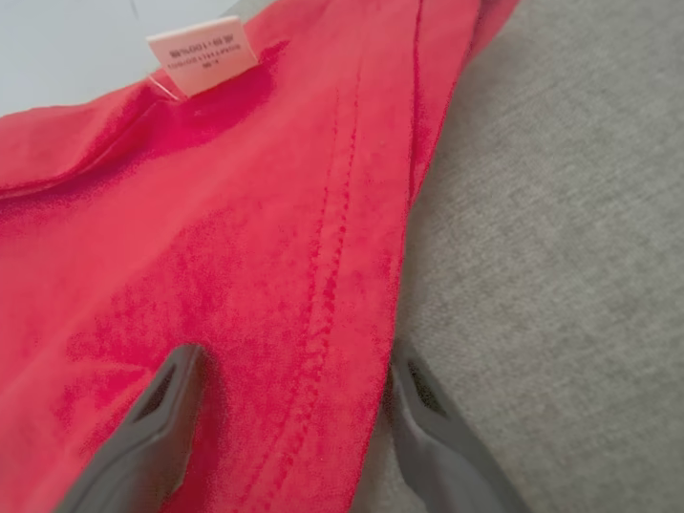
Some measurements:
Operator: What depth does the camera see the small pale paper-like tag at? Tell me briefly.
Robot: The small pale paper-like tag sits about 0.129 meters away.
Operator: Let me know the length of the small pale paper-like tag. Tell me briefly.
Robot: Approximately 0.026 meters.
